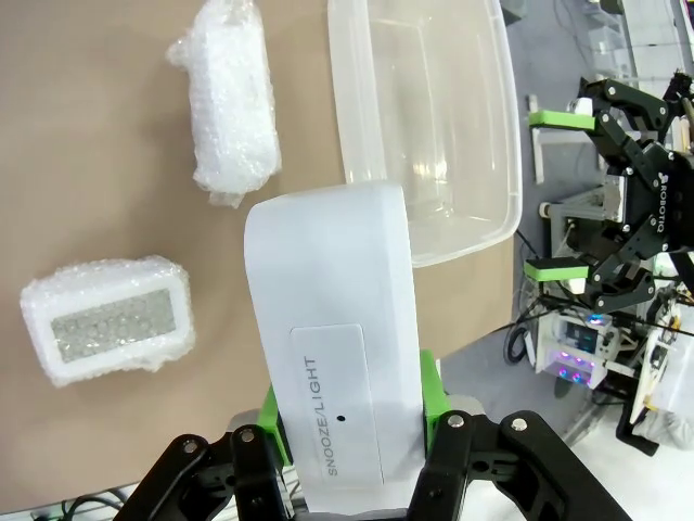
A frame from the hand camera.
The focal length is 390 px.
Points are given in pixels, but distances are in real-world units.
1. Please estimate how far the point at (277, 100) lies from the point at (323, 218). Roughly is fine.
13 inches
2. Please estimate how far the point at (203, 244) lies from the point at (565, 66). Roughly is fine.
108 inches
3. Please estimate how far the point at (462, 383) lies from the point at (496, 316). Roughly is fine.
61 inches
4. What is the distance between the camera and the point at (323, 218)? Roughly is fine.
4 inches
